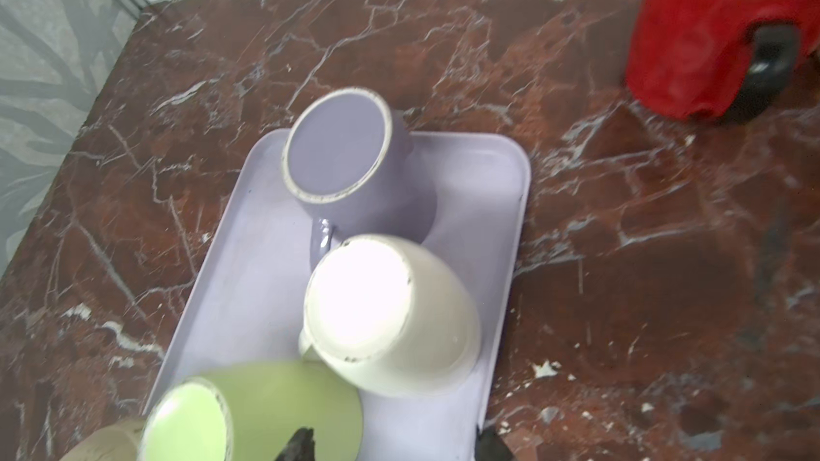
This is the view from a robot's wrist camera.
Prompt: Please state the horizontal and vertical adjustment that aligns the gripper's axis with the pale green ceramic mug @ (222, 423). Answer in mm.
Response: left by 72 mm, down by 39 mm

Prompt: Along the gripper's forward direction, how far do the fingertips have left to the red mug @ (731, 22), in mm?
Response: roughly 118 mm

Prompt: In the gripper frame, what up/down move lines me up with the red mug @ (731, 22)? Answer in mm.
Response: up by 110 mm

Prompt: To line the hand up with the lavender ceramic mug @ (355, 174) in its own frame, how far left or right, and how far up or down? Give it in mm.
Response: left by 17 mm, up by 44 mm

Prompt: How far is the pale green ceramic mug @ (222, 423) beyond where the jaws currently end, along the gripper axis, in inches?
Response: roughly 1.5 in

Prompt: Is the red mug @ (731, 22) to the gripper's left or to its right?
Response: right

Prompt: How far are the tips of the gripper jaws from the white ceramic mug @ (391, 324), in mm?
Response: roughly 44 mm

